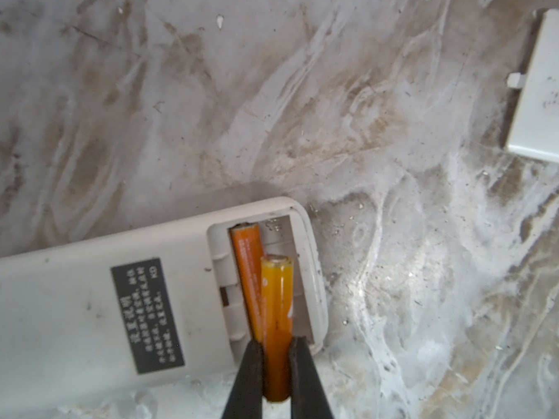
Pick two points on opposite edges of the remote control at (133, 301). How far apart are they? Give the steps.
Physical size ≈ 5.2 cm
Endpoints: (119, 233), (152, 385)
Size in the image = √((152 - 119)² + (385 - 233)²) = 156 px
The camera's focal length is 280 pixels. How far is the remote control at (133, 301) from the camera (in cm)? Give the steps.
Distance from the camera = focal length · physical size / size in the image = 280 · 5.2 / 156 = 9.3 cm
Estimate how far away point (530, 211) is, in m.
0.110
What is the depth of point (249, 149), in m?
0.108
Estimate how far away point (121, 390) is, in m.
0.101
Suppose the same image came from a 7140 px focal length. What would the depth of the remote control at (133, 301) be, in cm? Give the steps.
Distance from the camera = focal length · physical size / size in the image = 7140 · 5.2 / 156 = 238.0 cm
